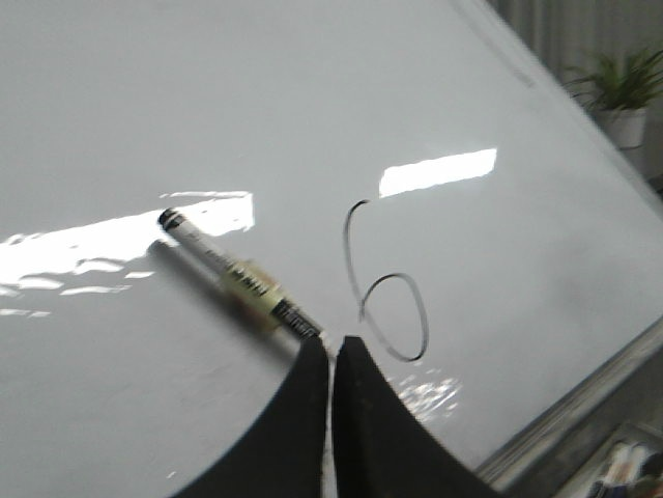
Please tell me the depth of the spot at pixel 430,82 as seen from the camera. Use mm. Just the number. 523
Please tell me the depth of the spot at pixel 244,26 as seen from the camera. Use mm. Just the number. 423
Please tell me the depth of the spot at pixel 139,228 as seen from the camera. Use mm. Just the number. 293
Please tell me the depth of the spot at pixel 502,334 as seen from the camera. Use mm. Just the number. 384
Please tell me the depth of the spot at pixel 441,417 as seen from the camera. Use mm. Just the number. 322
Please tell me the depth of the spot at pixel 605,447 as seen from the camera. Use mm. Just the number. 502
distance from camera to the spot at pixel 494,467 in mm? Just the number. 312
